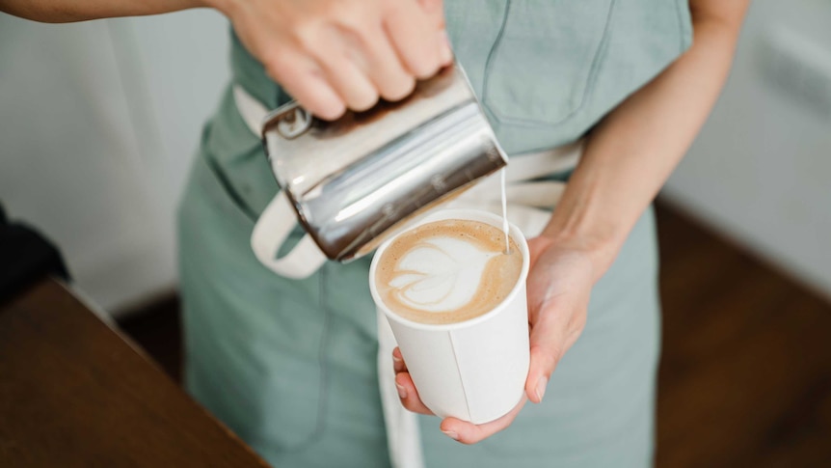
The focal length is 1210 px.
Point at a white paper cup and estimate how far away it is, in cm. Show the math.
Position in the image: (468, 346)
Endpoints: (460, 209), (471, 422)
Size in pixels = √((471 − 460)² + (422 − 209)²) = 213 px
True size ≈ 12.0 cm
Depth = focal length × true size / size in pixels = 1210 × 12.0 / 213 = 68.2 cm
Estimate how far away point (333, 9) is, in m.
0.576
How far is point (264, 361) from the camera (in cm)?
87.4
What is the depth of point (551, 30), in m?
0.748
